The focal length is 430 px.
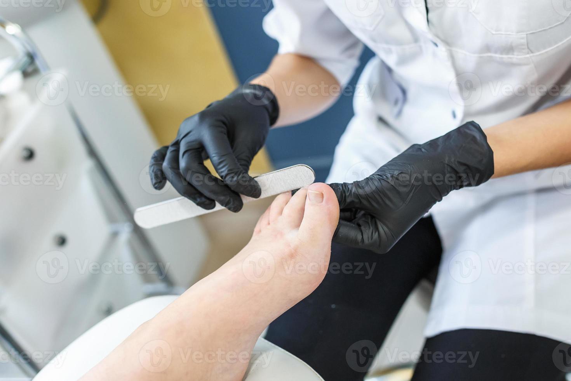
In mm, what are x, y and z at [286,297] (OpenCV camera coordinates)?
(1, 127, 514)

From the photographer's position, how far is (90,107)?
1085 millimetres

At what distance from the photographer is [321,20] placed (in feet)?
2.45

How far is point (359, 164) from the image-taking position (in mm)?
715

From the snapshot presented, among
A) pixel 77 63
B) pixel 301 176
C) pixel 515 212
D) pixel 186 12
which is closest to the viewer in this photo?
pixel 301 176

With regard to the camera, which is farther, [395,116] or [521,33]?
[395,116]

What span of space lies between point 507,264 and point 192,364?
44 centimetres

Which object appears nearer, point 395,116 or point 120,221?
point 395,116

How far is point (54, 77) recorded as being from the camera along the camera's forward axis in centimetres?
96

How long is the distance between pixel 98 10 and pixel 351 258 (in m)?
1.08

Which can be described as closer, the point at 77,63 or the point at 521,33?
the point at 521,33

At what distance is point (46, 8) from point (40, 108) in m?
0.25

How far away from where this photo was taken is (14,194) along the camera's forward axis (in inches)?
32.2

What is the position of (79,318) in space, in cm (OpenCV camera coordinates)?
(-45, 28, 95)

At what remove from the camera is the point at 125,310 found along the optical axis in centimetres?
59

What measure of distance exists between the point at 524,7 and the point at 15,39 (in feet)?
3.06

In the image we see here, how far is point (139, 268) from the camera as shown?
3.65ft

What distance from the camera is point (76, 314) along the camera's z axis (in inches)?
37.3

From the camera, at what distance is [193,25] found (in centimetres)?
129

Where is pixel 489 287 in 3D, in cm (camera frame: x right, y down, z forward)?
(28, 13, 60)

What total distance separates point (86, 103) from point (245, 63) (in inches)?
19.8

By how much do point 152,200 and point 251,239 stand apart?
0.66 metres

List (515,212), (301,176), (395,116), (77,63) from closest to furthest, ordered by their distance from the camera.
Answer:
(301,176)
(515,212)
(395,116)
(77,63)
